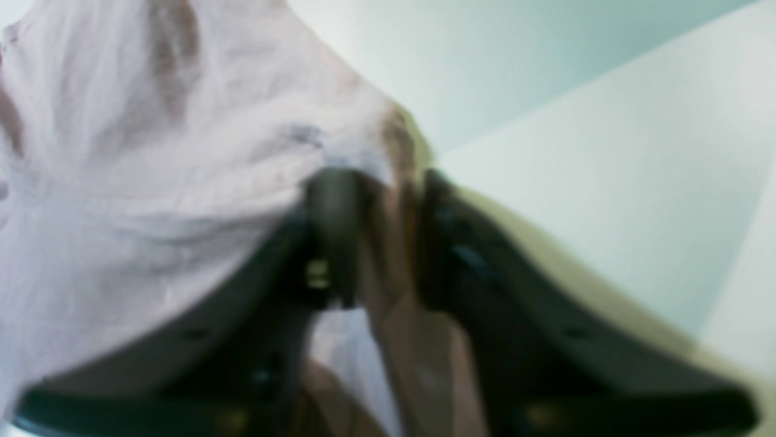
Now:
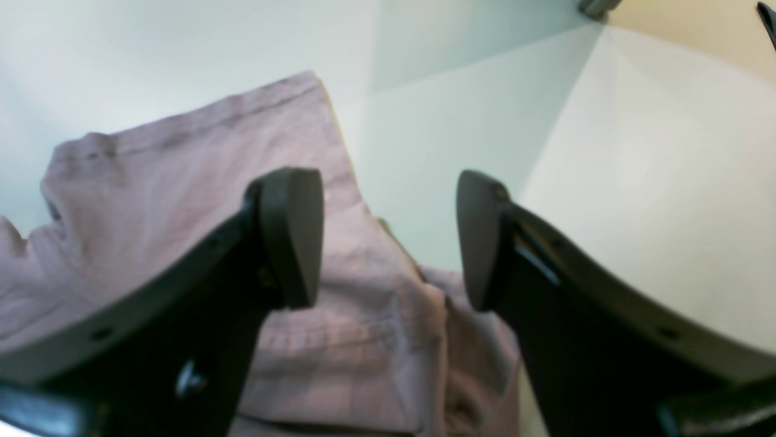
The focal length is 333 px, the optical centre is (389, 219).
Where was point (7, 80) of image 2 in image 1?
out of view
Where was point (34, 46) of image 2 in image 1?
out of view
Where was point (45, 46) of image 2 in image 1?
out of view
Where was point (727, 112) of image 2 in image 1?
out of view
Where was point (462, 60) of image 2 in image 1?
[532, 90]
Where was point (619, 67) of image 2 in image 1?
out of view
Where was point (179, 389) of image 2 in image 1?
on the gripper
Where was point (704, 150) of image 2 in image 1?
out of view
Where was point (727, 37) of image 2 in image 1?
out of view
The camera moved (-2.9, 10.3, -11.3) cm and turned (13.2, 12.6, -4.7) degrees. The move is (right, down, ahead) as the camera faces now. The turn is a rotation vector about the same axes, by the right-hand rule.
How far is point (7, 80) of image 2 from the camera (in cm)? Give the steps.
Same point in image 1: out of view, so can't triangulate
Estimated depth ≈ 21.6 cm
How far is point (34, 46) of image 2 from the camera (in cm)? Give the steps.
Same point in image 1: out of view, so can't triangulate
Estimated depth ≈ 22.4 cm
